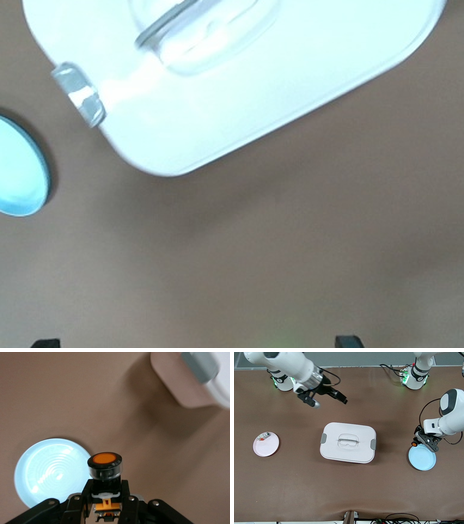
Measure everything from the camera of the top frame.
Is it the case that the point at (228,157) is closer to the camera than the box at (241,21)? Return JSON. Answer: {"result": false}
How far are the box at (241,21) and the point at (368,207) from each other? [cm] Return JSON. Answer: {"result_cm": 31.3}
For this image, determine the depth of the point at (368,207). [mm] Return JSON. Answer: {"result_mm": 579}
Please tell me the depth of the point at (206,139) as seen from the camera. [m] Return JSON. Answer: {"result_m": 0.429}
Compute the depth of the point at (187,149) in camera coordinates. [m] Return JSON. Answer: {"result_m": 0.442}
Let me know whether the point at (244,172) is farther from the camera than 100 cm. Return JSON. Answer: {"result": false}
